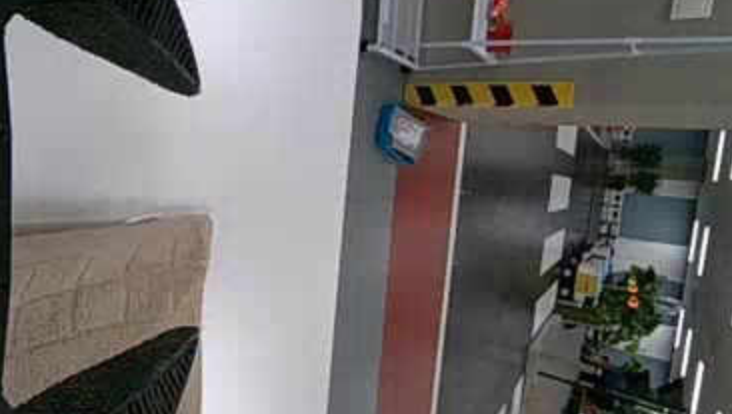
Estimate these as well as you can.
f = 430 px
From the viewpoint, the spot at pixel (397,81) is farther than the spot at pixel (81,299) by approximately 1.9 m.
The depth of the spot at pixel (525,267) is 5.3 m.
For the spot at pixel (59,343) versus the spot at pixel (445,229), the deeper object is the spot at pixel (445,229).
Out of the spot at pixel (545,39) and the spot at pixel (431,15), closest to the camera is the spot at pixel (545,39).
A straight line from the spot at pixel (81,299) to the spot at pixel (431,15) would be 2.1 m long.
